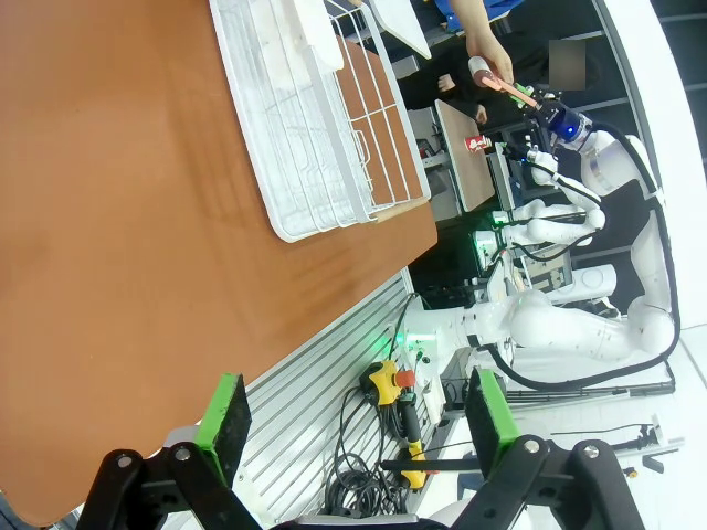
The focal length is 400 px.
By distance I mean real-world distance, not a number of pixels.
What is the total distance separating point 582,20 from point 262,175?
336.1cm

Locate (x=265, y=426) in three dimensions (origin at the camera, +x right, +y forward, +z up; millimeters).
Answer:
(-136, 579, -241)

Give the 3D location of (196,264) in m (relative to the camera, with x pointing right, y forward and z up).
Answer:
(-0.172, 0.415, 0.007)

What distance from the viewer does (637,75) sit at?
7.607 ft

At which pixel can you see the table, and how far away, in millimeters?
(112, 221), 329 millimeters

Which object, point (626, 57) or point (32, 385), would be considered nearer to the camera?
point (32, 385)

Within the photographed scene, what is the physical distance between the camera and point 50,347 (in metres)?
0.255

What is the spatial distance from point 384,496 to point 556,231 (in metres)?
1.522

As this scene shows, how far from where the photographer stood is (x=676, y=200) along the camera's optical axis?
249.5 cm

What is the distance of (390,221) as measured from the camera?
0.919 metres

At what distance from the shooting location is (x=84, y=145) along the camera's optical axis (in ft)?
1.005

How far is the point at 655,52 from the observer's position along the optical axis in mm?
2171

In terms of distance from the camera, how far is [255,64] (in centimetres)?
56.4

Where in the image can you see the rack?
[322,123]

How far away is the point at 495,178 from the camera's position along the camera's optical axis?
2.872m

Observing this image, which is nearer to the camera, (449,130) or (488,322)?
(488,322)

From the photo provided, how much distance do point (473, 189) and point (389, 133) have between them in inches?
53.65

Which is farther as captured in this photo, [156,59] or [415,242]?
[415,242]

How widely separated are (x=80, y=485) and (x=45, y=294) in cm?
16.2
